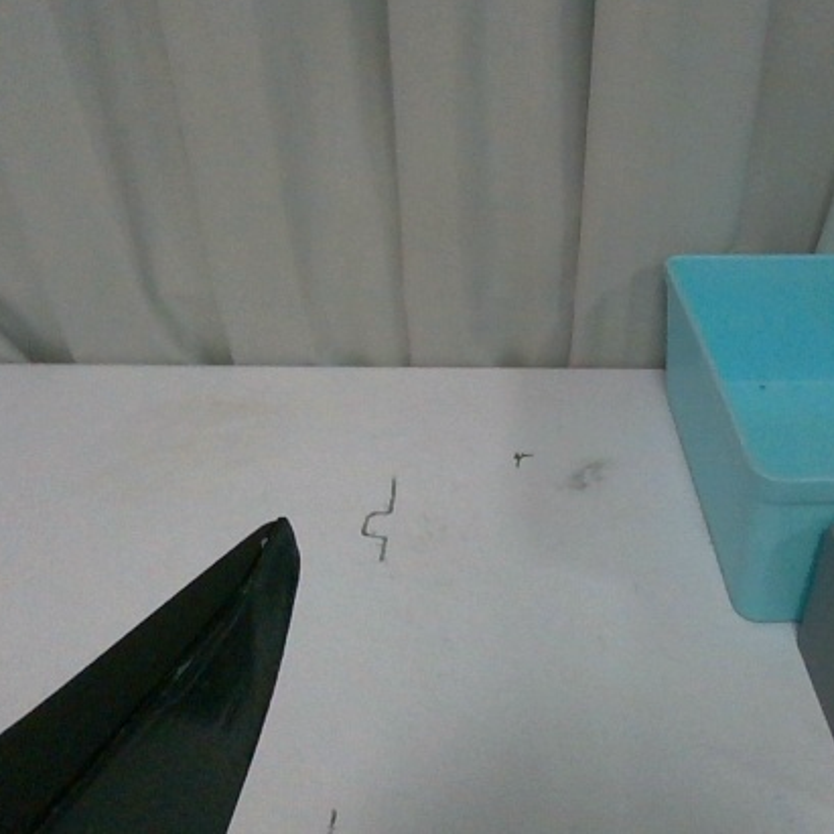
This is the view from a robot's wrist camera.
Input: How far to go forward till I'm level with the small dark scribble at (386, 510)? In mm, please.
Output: 300 mm
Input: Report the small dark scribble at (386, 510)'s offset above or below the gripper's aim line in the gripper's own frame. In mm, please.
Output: Down by 254 mm
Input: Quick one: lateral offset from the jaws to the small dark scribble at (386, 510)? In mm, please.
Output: Left by 99 mm
